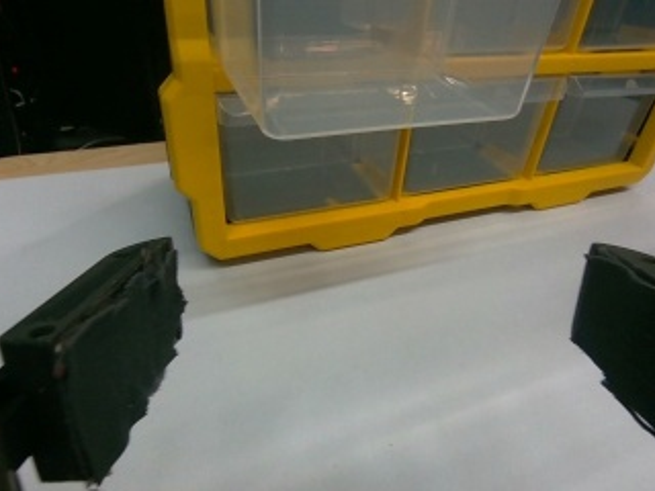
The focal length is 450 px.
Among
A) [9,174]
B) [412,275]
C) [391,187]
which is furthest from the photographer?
[9,174]

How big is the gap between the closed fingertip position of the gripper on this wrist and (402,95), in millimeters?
86

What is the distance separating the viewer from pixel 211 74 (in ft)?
0.697

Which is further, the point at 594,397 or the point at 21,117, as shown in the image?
the point at 21,117

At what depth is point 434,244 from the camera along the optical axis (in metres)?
0.315

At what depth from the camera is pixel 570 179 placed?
1.176 ft

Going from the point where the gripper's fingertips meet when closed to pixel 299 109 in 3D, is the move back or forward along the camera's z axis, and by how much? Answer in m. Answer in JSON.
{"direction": "forward", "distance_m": 0.042}

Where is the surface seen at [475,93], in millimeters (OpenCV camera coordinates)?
(60, -62, 178)

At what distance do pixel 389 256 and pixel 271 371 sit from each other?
120mm

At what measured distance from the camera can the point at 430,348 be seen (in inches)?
9.27

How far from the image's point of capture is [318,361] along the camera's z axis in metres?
0.226

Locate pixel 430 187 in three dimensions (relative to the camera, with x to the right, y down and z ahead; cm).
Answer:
(7.5, -4.2, 32.1)

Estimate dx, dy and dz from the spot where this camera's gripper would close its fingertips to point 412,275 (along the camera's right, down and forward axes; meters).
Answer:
(0.043, 0.011, 0.172)

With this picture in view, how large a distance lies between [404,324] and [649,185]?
0.326 meters

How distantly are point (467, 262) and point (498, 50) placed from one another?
155 mm

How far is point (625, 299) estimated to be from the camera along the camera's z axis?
8.0 centimetres

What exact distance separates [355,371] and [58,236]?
0.221 meters

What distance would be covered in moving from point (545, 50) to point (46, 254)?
350mm

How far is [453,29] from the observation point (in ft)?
0.551

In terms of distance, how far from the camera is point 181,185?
0.779 feet

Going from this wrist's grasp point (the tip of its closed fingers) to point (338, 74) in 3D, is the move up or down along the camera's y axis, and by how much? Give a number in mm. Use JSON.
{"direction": "up", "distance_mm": 69}

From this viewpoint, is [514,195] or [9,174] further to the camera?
[9,174]

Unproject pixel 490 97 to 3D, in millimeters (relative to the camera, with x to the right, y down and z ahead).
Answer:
(67, -61, 181)

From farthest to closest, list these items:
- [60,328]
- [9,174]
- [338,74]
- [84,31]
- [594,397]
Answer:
[84,31] > [9,174] > [594,397] > [338,74] > [60,328]

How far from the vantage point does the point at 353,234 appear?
301mm

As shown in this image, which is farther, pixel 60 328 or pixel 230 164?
pixel 230 164

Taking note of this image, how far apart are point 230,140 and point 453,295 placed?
159 millimetres
